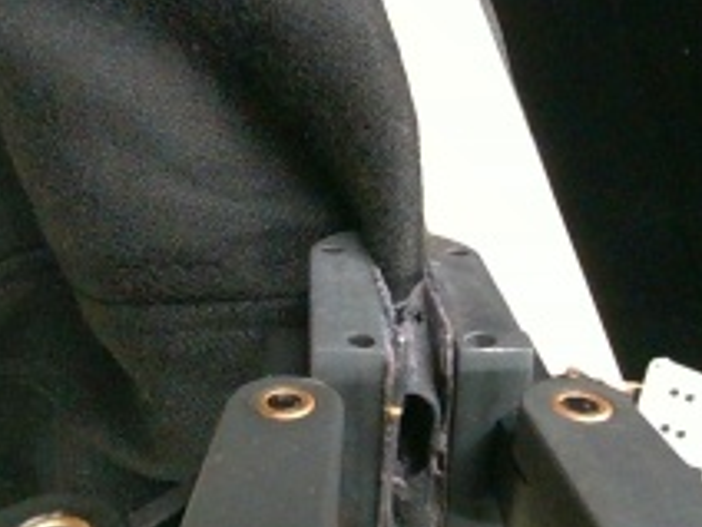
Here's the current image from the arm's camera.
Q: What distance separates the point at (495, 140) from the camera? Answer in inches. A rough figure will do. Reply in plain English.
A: In camera coordinates, the point at (495, 140) has a depth of 25 in.
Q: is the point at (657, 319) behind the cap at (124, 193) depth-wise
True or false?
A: True
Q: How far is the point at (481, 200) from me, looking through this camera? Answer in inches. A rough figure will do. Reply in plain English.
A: The depth of the point at (481, 200) is 23 in.
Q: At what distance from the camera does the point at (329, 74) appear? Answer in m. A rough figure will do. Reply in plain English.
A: The distance between the lens and the point at (329, 74) is 0.11 m.
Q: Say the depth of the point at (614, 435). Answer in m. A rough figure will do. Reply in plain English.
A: The z-distance from the camera to the point at (614, 435) is 0.07 m.
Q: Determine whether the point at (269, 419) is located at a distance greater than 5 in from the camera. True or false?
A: False
